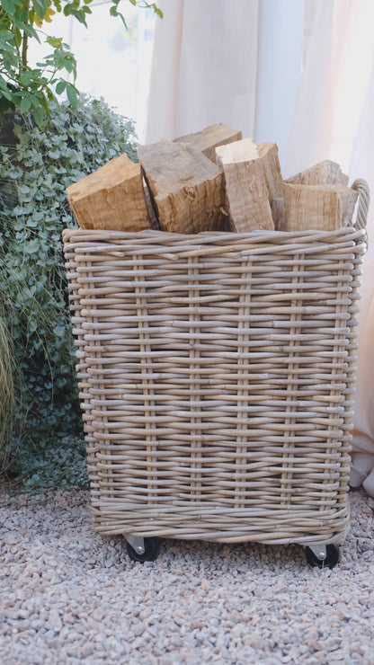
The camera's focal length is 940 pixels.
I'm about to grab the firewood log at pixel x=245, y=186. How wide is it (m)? 0.07 metres
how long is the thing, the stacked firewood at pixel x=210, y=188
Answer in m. 0.52 metres
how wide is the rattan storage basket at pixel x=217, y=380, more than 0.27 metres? Yep
